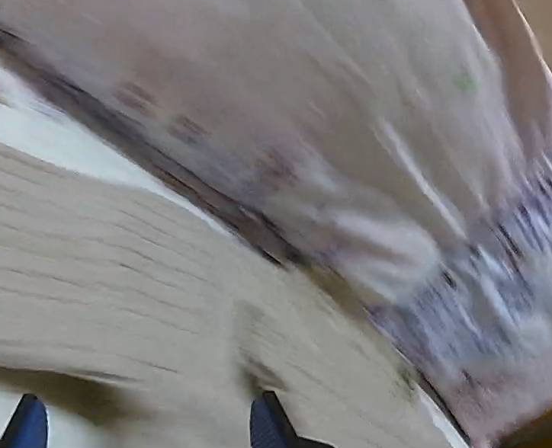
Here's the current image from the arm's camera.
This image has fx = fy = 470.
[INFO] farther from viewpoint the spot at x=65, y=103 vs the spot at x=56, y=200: the spot at x=65, y=103
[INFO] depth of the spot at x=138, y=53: 9.9 in
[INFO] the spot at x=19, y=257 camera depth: 6.9 in
